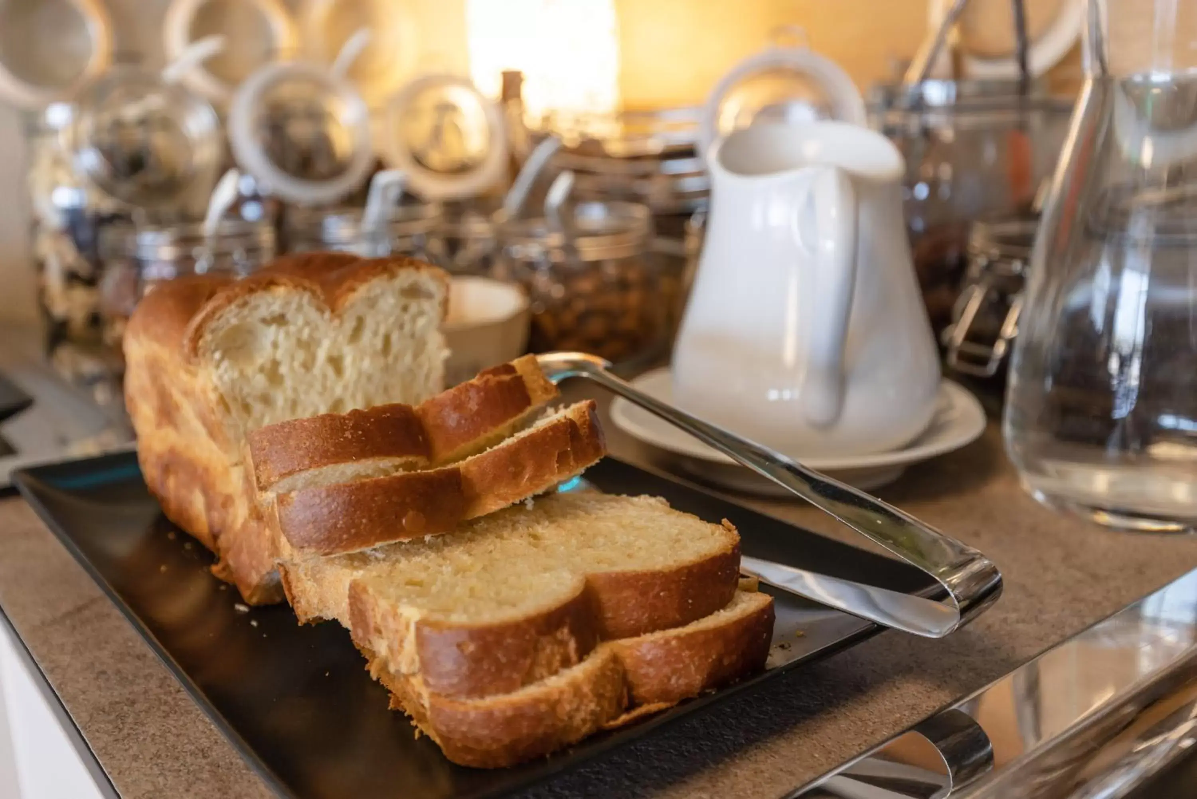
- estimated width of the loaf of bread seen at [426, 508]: 10.6 cm.
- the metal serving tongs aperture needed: 3.8 cm.
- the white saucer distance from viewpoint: 65.6 cm.
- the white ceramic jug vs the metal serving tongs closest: The metal serving tongs.
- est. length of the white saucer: 15.2 cm.
